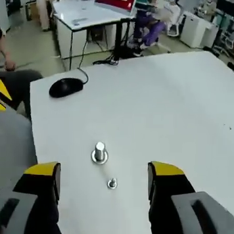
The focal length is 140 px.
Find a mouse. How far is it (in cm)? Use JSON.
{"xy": [66, 87], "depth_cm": 41.7}
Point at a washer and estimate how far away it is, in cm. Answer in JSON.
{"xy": [99, 158], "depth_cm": 27.1}
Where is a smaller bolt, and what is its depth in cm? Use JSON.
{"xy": [112, 183], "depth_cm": 25.5}
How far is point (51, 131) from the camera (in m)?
0.34
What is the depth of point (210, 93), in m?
0.43
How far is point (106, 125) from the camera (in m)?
0.35
